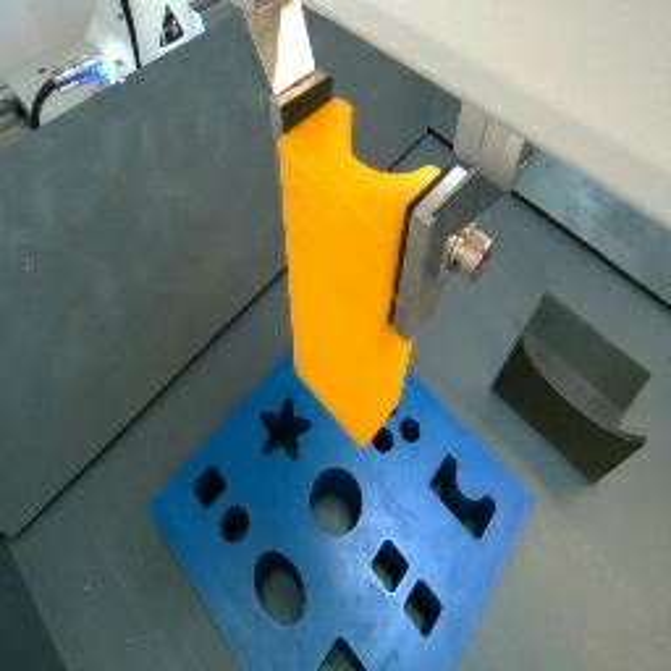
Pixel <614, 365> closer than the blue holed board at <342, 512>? No.
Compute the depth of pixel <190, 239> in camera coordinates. Roughly 428mm.
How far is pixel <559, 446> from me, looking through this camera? Roughly 412mm.
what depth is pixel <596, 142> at Roughly 62mm.
